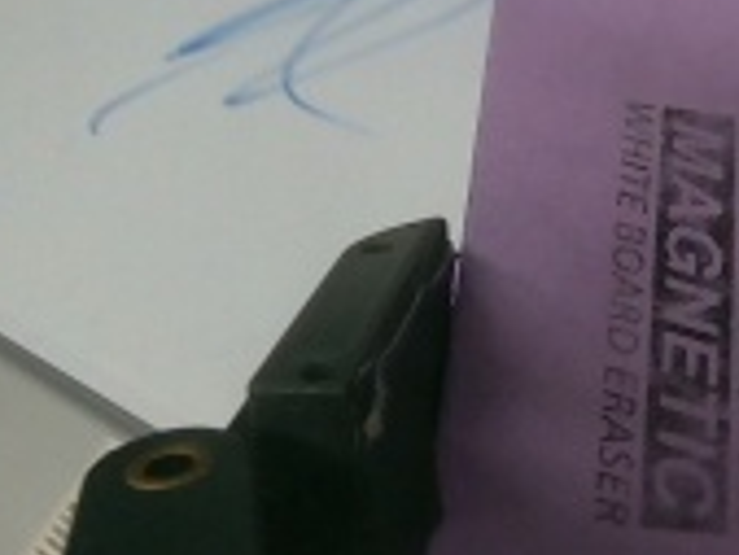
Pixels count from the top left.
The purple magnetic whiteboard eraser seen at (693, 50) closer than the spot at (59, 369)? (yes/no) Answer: yes
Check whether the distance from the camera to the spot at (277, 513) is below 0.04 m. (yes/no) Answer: no
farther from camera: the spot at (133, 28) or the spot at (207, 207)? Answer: spot at (133, 28)
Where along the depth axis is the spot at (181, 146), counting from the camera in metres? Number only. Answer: 0.259
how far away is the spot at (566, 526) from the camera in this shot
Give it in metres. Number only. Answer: 0.082
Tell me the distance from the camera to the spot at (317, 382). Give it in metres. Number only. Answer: 0.073
